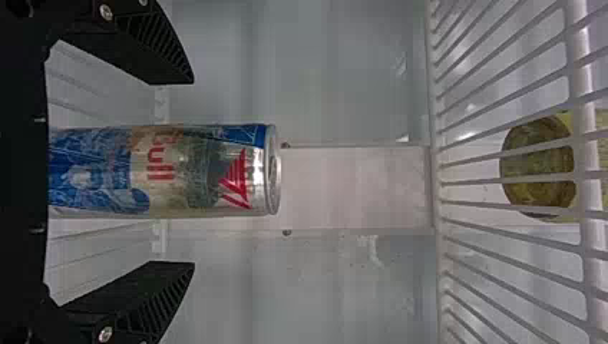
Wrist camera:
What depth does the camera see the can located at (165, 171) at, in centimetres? 15.4cm or so.
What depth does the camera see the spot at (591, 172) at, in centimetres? 13.6cm or so.
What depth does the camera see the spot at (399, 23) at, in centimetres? 32.9cm or so.
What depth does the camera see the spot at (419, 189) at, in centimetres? 31.2cm or so.
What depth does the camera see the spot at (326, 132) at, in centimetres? 33.0cm or so.
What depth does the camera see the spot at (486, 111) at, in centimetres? 21.8cm or so.
